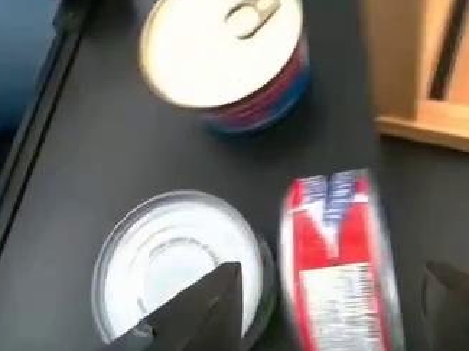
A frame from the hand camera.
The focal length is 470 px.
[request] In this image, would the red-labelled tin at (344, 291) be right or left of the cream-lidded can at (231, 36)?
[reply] right
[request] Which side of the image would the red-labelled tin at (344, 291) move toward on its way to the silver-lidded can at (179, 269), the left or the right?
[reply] left
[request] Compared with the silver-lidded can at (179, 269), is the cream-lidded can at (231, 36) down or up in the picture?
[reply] up
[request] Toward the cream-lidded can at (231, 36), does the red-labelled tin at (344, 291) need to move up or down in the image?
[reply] up
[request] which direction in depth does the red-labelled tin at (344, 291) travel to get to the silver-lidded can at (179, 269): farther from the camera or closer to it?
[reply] farther
